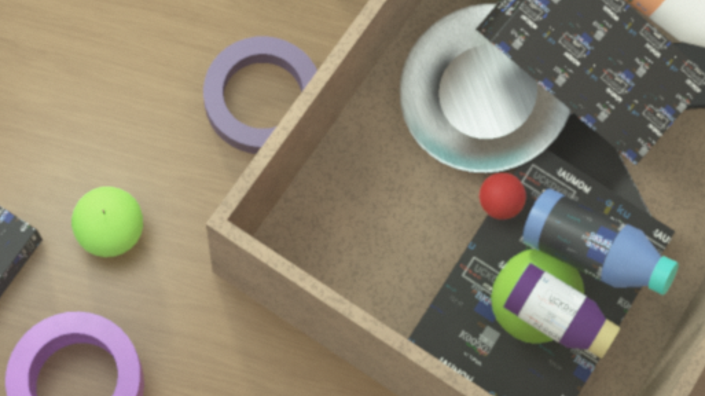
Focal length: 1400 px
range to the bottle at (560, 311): 115 centimeters.
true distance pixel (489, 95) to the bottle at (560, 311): 27 centimeters.
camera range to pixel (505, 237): 129 centimeters.
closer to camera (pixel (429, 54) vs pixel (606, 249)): Pixel (606, 249).
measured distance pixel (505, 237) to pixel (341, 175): 17 centimeters.
